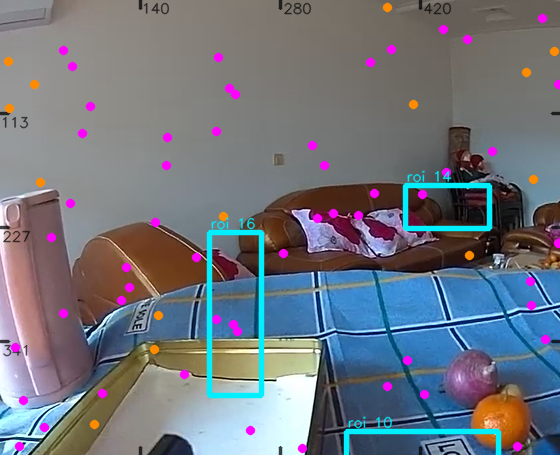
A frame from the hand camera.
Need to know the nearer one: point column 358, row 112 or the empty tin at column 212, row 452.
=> the empty tin at column 212, row 452
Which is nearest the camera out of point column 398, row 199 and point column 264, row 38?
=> point column 264, row 38
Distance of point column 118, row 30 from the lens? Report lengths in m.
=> roughly 2.29 meters
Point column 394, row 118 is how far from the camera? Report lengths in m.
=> roughly 3.85 meters
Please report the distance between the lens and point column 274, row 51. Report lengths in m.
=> roughly 3.01 meters
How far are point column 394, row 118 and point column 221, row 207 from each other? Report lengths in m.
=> roughly 2.04 meters
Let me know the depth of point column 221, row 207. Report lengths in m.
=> roughly 2.85 meters
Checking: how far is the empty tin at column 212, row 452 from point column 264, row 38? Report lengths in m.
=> roughly 3.14 meters
